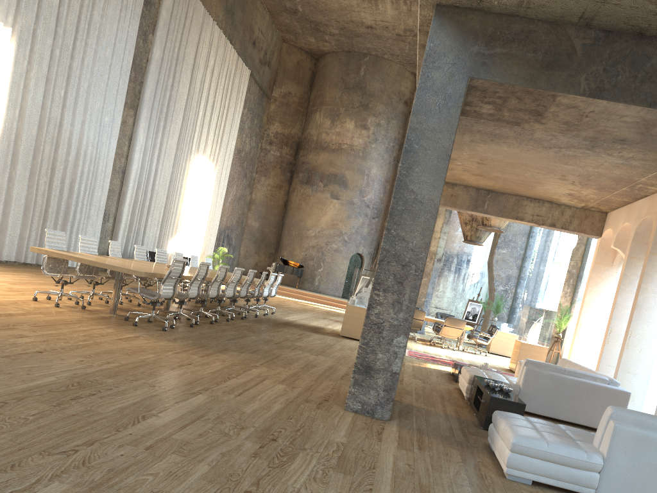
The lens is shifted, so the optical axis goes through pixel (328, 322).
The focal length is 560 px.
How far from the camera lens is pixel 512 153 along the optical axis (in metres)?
9.29

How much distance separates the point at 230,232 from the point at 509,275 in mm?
12680

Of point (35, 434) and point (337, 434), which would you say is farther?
point (337, 434)

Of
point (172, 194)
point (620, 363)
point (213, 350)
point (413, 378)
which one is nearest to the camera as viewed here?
point (213, 350)

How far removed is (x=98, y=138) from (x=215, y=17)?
8.05 meters

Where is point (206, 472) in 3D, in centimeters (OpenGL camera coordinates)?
(-68, -84, -317)

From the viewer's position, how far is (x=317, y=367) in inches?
298

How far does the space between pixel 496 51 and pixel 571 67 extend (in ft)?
2.19

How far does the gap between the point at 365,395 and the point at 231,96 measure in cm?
1904

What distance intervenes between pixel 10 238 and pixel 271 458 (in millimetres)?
10629

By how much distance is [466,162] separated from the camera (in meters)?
10.6

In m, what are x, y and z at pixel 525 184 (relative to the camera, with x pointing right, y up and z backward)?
(3.93, 2.76, -11.26)

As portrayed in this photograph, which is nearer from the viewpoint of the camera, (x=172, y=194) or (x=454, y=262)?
(x=172, y=194)

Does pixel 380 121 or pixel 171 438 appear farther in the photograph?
pixel 380 121

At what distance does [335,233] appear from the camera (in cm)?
2659

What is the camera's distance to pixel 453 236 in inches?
1014

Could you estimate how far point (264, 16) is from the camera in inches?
927

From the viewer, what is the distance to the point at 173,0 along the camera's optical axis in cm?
1603

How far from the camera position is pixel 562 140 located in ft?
26.6

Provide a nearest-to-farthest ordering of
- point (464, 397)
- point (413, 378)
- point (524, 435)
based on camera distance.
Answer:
point (524, 435) < point (464, 397) < point (413, 378)

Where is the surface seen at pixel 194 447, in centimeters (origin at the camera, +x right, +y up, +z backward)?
(-84, -78, -354)

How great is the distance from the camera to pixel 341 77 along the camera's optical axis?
26254mm

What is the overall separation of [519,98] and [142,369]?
4.39 m
